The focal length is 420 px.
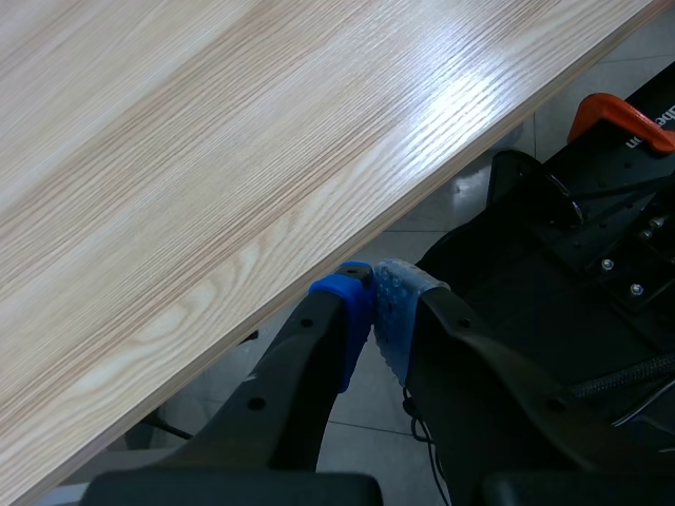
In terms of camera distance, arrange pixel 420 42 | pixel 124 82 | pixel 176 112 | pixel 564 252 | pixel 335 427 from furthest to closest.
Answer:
pixel 335 427
pixel 564 252
pixel 124 82
pixel 176 112
pixel 420 42

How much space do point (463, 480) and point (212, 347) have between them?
6.38 inches

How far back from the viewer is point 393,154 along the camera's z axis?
22.1 centimetres

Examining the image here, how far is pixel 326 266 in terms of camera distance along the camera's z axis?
8.57 inches

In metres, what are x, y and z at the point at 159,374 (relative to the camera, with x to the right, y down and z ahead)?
(-0.096, 0.060, 0.219)

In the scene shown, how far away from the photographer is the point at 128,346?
231 millimetres

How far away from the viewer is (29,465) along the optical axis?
225mm

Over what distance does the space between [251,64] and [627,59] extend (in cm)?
114.2

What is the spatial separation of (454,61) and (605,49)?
77 millimetres

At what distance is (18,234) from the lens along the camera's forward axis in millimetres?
296

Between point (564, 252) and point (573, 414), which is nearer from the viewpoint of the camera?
point (573, 414)

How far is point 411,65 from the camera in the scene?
0.237 metres

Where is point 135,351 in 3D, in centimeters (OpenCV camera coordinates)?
(-11.4, 5.0, 22.9)

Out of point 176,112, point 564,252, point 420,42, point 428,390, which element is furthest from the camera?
point 564,252

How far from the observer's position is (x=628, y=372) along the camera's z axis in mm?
329

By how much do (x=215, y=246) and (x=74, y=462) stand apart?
140mm

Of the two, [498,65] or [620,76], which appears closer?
[498,65]

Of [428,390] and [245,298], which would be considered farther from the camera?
[245,298]

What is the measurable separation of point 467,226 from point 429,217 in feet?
1.990

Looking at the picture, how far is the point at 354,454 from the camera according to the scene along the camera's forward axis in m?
0.903

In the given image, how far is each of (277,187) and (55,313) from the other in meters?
0.163

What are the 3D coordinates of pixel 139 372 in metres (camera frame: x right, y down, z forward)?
(-0.109, 0.060, 0.223)

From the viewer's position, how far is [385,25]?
254mm
